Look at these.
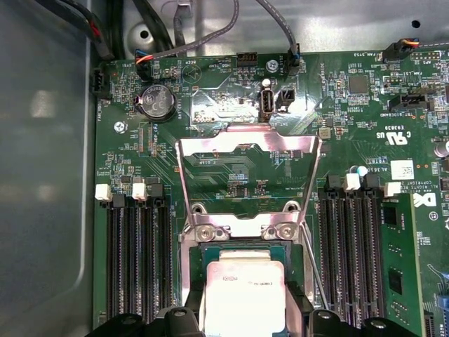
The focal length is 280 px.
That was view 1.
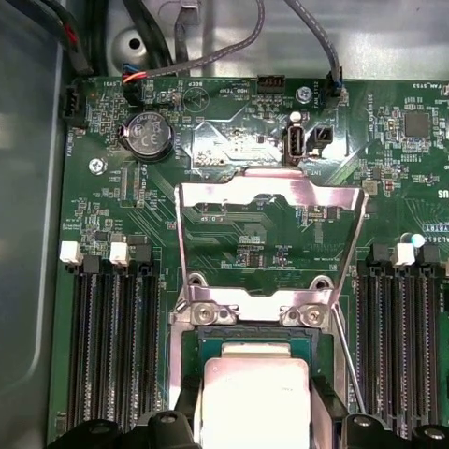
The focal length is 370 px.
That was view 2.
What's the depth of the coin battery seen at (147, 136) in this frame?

16.6 cm from the camera.

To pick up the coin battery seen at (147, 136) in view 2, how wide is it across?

2.3 cm wide.

